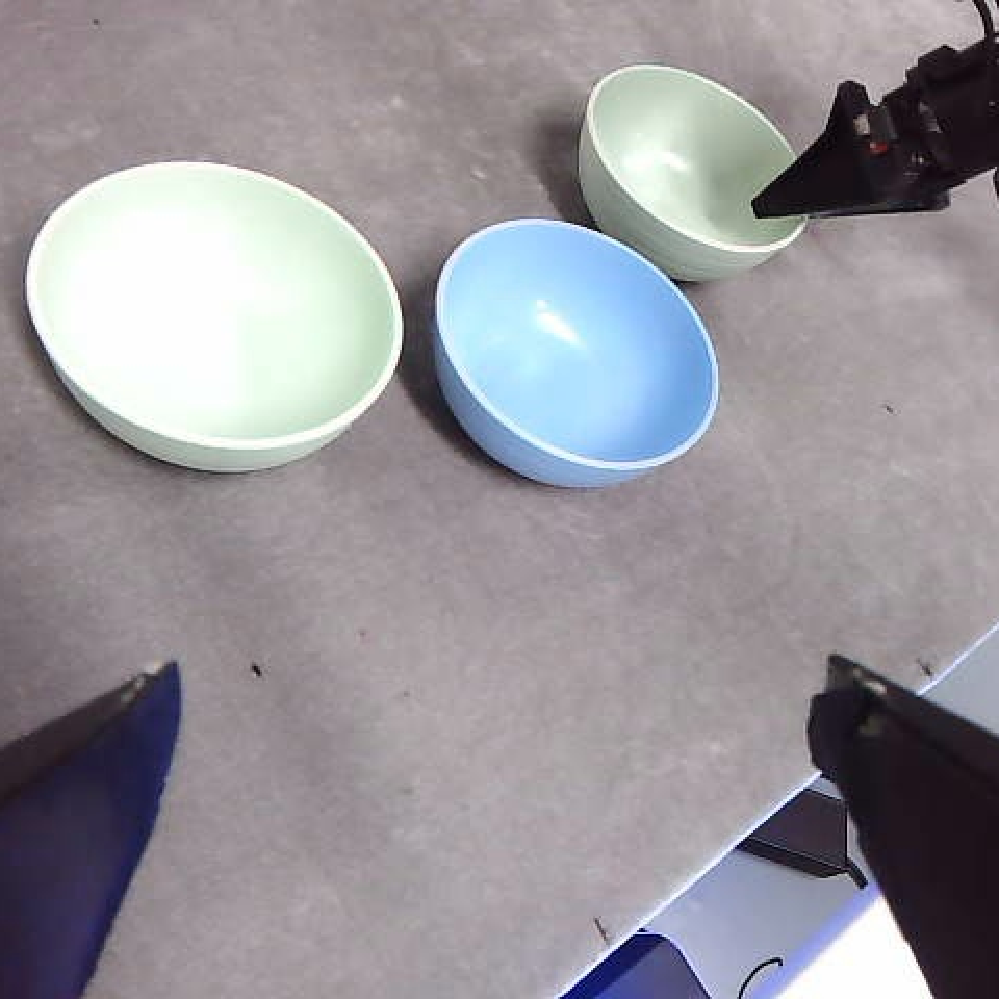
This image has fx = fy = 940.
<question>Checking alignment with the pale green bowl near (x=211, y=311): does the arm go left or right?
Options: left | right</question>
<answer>left</answer>
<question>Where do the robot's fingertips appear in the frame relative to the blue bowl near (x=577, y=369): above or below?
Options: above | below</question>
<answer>below</answer>
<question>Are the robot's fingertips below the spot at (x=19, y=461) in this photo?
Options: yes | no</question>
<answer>yes</answer>
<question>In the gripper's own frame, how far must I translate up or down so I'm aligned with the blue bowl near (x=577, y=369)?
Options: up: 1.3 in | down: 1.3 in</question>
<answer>down: 1.3 in</answer>
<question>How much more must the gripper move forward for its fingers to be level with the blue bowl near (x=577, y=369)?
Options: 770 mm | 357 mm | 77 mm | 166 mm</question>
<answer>357 mm</answer>
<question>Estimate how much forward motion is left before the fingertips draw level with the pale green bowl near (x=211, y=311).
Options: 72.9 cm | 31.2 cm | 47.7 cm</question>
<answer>31.2 cm</answer>
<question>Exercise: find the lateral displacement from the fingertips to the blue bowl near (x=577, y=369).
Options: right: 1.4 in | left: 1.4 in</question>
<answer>right: 1.4 in</answer>
